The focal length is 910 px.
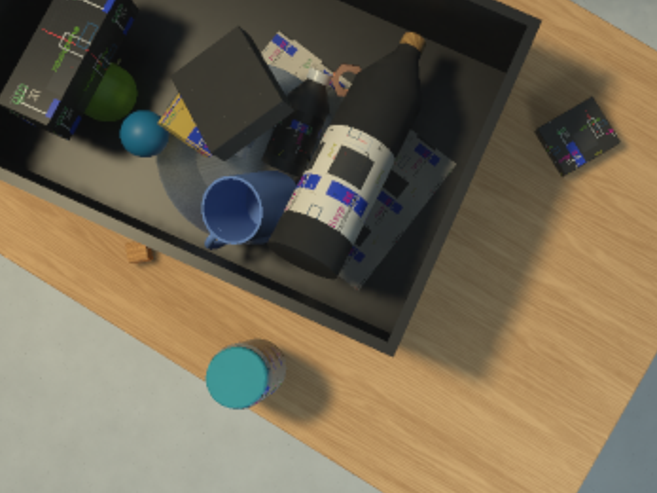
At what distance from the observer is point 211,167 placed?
46.38 inches

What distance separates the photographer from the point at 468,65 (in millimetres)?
1197

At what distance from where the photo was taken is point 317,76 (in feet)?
3.72

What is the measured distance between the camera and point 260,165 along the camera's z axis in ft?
3.92

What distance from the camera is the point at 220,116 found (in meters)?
1.02

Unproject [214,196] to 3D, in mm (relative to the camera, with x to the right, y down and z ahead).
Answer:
(-134, -60, 1103)

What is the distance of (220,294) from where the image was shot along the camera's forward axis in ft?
3.98

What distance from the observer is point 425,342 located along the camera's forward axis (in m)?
1.19

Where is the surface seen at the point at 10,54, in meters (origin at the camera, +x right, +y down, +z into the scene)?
(-0.395, -0.240, 1.170)

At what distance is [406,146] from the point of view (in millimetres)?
1198

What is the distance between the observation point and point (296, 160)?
1146 mm

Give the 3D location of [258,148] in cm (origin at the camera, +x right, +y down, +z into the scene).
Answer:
(-9.0, -12.7, 119.3)

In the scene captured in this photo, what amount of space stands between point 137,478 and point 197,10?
0.98 meters

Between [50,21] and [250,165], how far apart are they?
29.2 cm
